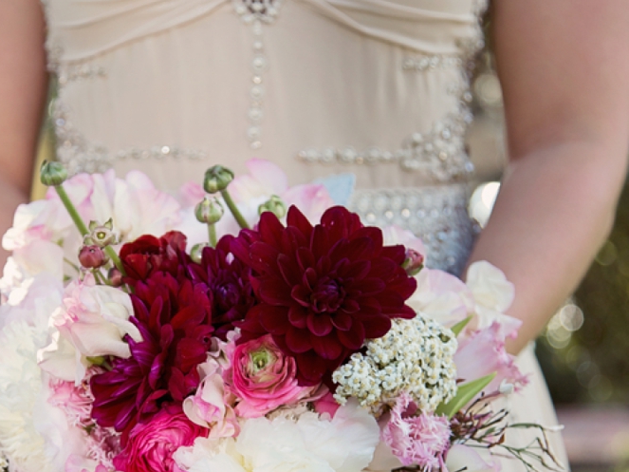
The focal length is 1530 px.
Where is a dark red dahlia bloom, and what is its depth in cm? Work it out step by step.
Pixel: (324, 286)
Edges: (234, 247), (412, 317)
Span in the image = √((412 − 234)² + (317 − 247)²) = 191 px
Actual span ≈ 10.4 cm
Distance = focal length × actual span / span in the image = 1530 × 10.4 / 191 = 83.3 cm
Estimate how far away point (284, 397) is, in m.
0.845
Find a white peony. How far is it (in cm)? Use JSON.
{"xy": [22, 392], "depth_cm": 88.7}
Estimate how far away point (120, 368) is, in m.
0.850
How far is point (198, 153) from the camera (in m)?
1.222
